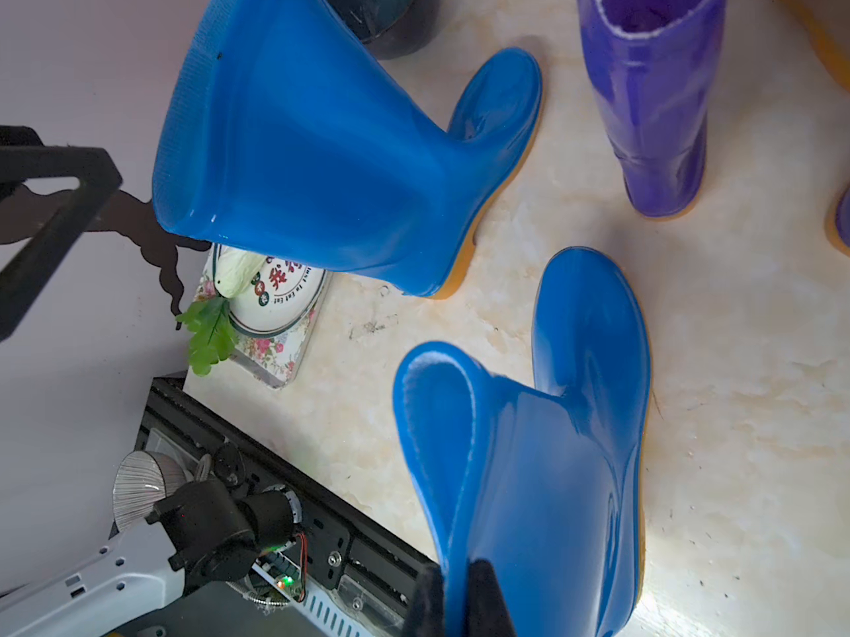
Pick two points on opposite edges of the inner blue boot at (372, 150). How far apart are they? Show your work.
Physical span: about 26.4 cm
Edge pixels: (181, 74), (492, 199)
Span in the image = sqrt((492 - 181)^2 + (199 - 74)^2) = 335 px
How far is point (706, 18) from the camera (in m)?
0.144
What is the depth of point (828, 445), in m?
0.328
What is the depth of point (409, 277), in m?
0.411
